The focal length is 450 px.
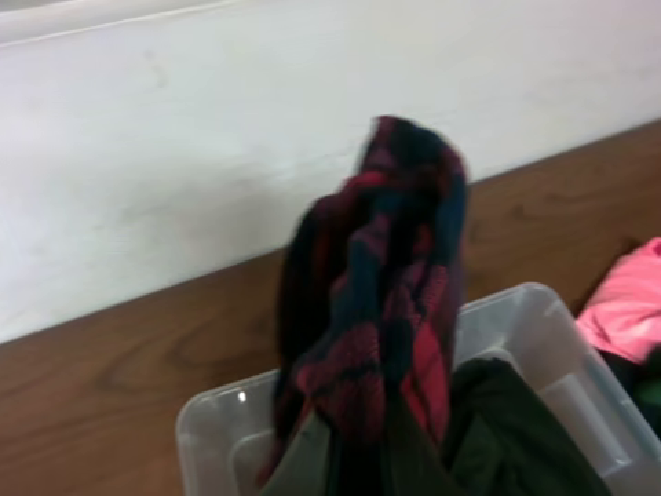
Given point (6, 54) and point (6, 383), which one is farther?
point (6, 383)

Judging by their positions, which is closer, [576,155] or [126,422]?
[126,422]

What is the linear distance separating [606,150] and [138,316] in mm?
807

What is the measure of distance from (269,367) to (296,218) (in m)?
0.202

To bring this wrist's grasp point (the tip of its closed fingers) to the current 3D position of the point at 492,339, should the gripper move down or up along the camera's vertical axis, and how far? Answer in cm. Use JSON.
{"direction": "down", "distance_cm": 7.3}

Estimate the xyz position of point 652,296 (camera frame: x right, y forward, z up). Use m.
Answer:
(0.406, 0.542, -0.062)

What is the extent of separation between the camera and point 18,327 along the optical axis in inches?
22.58

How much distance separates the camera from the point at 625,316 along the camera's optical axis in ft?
1.740

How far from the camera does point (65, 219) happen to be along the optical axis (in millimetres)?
479

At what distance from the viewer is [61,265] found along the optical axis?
524 mm

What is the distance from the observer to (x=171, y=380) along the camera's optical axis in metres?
0.549

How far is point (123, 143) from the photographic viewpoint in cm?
43.8

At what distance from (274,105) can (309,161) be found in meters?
0.098

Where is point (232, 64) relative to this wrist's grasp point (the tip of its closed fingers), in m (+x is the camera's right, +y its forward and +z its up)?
(-0.095, 0.324, 0.205)

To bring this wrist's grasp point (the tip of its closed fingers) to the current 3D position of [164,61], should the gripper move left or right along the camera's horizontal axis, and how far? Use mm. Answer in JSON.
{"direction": "left", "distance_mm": 147}

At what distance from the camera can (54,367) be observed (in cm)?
56.2

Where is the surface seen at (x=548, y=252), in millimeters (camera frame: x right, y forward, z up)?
(322, 645, -7)

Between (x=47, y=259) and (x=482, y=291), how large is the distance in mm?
538

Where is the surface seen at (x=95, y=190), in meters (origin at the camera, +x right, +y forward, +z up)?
(-0.240, 0.467, 0.059)

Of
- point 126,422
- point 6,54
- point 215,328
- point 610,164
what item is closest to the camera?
point 6,54

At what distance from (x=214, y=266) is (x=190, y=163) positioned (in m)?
0.187

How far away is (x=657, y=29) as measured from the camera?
0.626m

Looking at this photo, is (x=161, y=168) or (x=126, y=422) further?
(x=126, y=422)

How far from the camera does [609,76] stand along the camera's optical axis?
66.4 centimetres

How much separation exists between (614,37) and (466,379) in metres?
0.519

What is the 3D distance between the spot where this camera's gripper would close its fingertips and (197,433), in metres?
0.353

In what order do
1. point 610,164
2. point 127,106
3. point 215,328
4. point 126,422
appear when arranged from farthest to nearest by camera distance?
1. point 610,164
2. point 215,328
3. point 126,422
4. point 127,106
